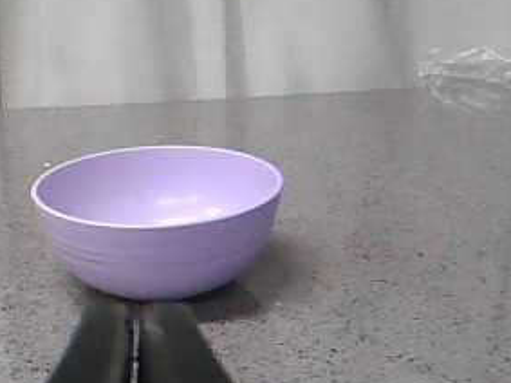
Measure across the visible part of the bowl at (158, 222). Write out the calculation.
True size ≈ 11.4 cm
Endpoints: (42, 222), (273, 222)
Size in pixels = 273 - 42 = 231 px
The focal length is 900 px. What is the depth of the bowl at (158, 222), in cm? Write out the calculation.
Depth = focal length * true size / size in pixels = 900 * 11.4 / 231 = 44.4 cm
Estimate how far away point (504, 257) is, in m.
0.503
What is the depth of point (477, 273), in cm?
48.4
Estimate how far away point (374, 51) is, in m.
0.918
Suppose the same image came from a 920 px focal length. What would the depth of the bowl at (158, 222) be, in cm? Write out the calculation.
Depth = focal length * true size / size in pixels = 920 * 11.4 / 231 = 45.4 cm
